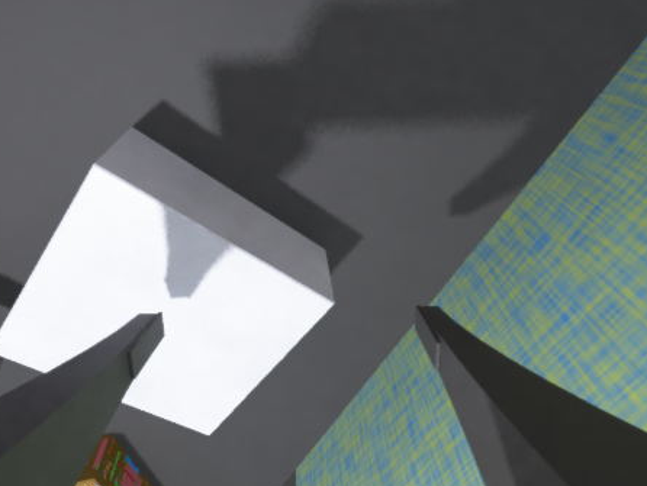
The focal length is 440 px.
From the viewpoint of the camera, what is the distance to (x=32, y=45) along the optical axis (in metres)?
0.18

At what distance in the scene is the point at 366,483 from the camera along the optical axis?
582 mm

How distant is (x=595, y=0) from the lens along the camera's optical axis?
0.638 feet

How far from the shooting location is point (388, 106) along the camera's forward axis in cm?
20.9

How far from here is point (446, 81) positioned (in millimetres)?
206

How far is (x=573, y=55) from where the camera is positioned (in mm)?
205

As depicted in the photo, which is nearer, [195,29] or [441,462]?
[195,29]

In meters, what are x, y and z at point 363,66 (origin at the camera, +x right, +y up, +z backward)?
(0.018, 0.079, -0.200)

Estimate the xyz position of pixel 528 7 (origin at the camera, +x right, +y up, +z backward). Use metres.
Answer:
(0.089, 0.102, -0.194)

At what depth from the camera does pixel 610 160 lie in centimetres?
44.1

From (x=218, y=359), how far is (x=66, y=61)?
5.74 inches

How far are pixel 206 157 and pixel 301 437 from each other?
0.714 feet

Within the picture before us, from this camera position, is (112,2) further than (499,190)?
No

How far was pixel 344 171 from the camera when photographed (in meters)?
0.22

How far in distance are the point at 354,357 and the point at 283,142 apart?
149mm

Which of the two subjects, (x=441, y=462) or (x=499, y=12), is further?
(x=441, y=462)

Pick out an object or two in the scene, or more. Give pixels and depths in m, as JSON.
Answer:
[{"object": "box", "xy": [177, 267], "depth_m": 0.186}]

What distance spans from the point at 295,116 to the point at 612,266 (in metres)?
0.34
